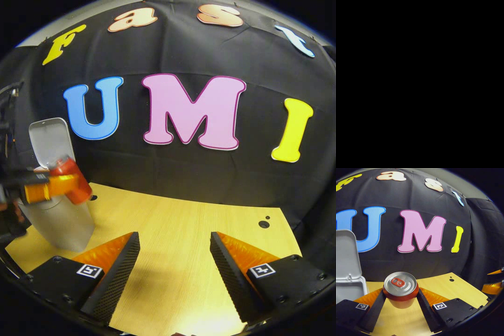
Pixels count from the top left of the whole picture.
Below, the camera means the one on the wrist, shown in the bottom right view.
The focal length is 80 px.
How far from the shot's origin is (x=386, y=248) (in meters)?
0.422

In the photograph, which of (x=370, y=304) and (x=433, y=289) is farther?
(x=433, y=289)

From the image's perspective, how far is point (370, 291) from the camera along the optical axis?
0.407 meters

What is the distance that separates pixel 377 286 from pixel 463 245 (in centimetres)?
97.3

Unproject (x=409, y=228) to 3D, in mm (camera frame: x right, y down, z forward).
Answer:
(-60, -162, 427)

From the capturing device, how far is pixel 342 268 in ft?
0.484

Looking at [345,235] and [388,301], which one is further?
[388,301]

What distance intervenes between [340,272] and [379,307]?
242mm

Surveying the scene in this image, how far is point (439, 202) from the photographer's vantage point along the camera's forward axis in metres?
0.453

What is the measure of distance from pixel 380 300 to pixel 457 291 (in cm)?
70.2

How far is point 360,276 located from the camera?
0.202m

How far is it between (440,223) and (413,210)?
0.228 meters

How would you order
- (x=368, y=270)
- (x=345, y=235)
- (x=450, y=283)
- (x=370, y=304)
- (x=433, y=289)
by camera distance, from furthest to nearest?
1. (x=450, y=283)
2. (x=433, y=289)
3. (x=368, y=270)
4. (x=345, y=235)
5. (x=370, y=304)

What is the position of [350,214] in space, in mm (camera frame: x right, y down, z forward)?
(-360, -255, 227)

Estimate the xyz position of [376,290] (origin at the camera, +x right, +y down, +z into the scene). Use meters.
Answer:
(-0.073, 0.081, 0.102)

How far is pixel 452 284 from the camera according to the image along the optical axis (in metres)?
0.637

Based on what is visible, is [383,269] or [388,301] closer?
[388,301]

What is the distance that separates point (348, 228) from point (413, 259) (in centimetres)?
49.8

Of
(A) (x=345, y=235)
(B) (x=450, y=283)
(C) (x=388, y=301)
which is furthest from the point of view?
(B) (x=450, y=283)

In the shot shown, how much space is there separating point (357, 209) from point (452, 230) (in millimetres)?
730

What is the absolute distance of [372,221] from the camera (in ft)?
1.037

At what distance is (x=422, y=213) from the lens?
0.430 metres

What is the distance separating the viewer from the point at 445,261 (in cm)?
72.0
